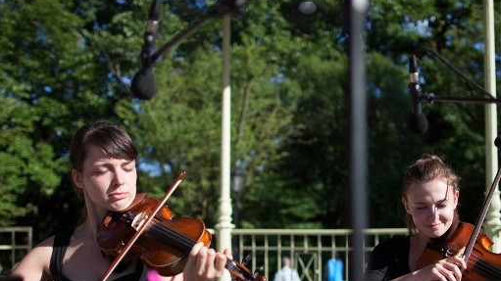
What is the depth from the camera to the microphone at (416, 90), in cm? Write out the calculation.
Edge pixels: (414, 55), (414, 132)
Physical size across the view ≈ 25.3 cm
Apparent size = 132 − 55 = 77 px
Focal length ≈ 650 px
Depth = focal length × physical size ÷ apparent size = 650 × 25.3 ÷ 77 = 213.6 cm
